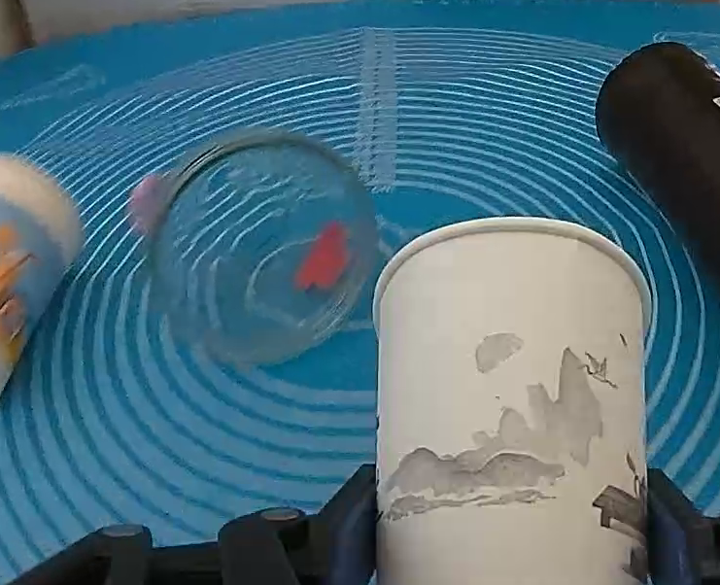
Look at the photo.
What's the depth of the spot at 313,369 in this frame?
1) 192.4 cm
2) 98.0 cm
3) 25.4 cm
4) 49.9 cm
3
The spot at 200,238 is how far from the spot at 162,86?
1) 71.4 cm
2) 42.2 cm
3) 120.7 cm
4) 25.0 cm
4
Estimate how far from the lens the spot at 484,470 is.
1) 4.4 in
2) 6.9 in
1
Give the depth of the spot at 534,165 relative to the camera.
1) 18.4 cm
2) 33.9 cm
2
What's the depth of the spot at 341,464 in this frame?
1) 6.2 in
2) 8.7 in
2
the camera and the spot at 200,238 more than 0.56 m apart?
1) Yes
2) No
2
